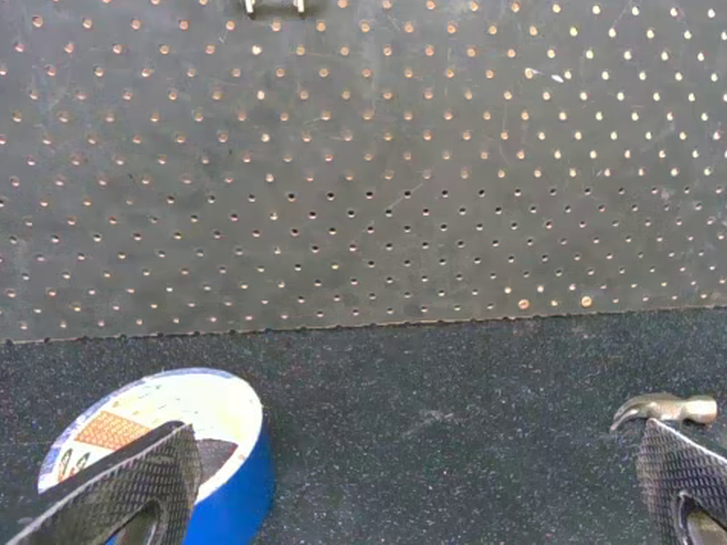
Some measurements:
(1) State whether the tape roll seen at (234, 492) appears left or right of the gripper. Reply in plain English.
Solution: The side of the gripper that the tape roll seen at (234, 492) is on is the left.
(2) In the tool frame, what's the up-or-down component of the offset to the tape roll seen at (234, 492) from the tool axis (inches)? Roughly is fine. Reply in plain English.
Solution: In the tool frame, the tape roll seen at (234, 492)'s up/down displacement from the approach line is 4 inches down.
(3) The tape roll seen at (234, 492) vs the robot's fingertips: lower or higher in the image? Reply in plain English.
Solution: The tape roll seen at (234, 492) is lower in the image.
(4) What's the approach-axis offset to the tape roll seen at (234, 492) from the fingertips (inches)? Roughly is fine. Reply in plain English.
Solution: Along where the gripper points, the separation between its tips and the tape roll seen at (234, 492) is 3 inches.
